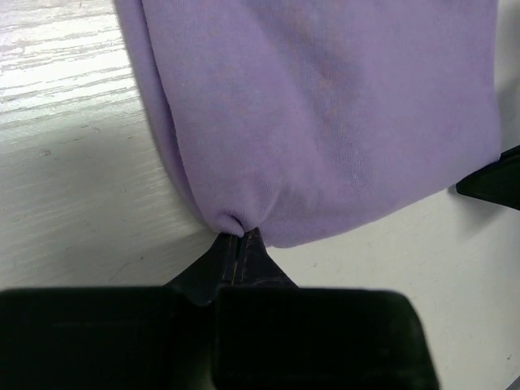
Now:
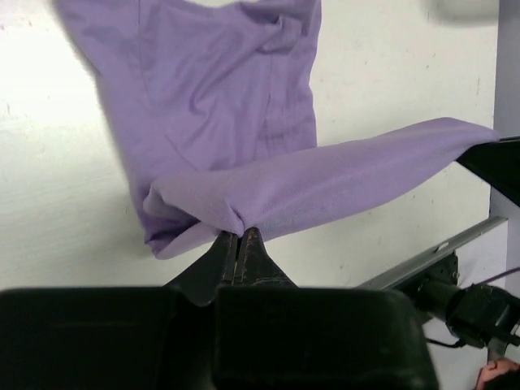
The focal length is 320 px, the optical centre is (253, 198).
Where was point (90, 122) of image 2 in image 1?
hidden
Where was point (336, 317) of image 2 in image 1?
on the gripper
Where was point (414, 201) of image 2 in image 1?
out of view
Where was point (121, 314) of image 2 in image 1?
on the gripper
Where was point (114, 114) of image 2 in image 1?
hidden
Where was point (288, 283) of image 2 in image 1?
on the gripper
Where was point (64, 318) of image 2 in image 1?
on the gripper
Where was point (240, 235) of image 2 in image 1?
on the gripper
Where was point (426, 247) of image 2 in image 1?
out of view
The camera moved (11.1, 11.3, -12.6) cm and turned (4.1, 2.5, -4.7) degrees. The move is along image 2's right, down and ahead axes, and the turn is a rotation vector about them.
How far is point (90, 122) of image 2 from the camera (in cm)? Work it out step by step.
Same point in image 1: hidden, so can't triangulate
Depth ~ 27.5 cm
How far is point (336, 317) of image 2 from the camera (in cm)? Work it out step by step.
Same point in image 1: it moves with the camera, so can't triangulate
Depth ~ 3.3 cm
